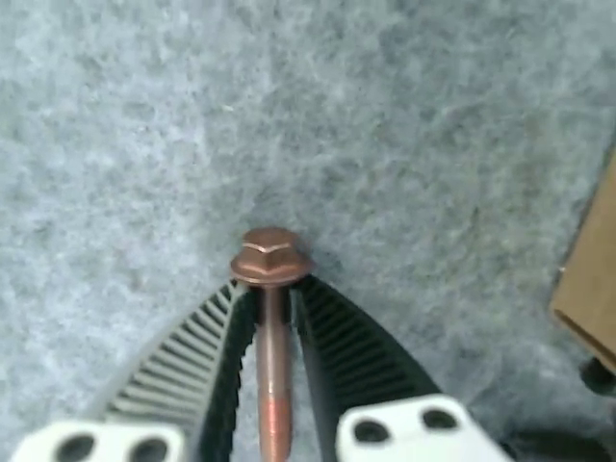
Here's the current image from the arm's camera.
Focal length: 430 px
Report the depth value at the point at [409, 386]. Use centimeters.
Approx. 8.3 cm.
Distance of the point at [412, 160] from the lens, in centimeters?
Approx. 11.8 cm.
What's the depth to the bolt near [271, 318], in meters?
Approx. 0.115 m.
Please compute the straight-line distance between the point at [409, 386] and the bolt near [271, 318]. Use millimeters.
Approx. 44 mm.
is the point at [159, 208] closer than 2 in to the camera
Nope.
